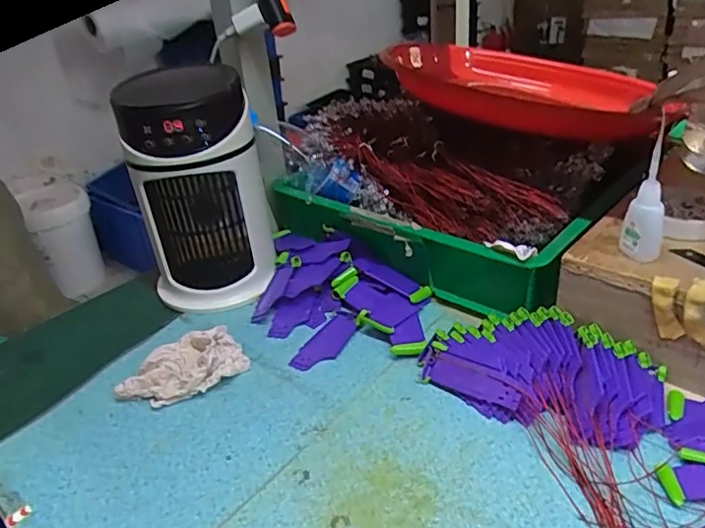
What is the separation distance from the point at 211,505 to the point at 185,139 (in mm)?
335

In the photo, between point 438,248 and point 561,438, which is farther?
point 438,248

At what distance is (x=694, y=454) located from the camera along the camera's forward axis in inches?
15.31

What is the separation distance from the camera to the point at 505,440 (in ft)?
1.405

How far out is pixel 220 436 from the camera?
457mm

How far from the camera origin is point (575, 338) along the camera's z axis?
1.561 ft

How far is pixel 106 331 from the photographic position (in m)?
0.614

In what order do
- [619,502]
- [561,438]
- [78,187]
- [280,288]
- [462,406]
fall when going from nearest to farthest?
[619,502]
[561,438]
[462,406]
[280,288]
[78,187]

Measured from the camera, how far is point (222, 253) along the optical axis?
680 millimetres

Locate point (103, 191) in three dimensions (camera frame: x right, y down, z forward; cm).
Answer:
(-99.9, -29.1, 222.5)

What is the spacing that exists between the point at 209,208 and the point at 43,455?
0.919 ft

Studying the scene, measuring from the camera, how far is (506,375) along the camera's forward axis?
0.449 m

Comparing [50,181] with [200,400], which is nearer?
[200,400]

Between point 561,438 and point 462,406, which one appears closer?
point 561,438

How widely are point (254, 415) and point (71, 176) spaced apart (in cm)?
216.6

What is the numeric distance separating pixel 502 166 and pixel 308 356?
1.104ft

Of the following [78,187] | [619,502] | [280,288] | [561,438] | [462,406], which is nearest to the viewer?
[619,502]

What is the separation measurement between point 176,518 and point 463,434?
22.2 centimetres

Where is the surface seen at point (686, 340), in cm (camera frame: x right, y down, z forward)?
(26.5, 6.0, 43.8)

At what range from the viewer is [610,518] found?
0.362 m

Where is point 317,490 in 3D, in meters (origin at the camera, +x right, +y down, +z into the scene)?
(-0.026, 0.165, 0.405)

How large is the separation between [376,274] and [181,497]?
11.88 inches

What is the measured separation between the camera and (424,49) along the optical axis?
0.809 meters
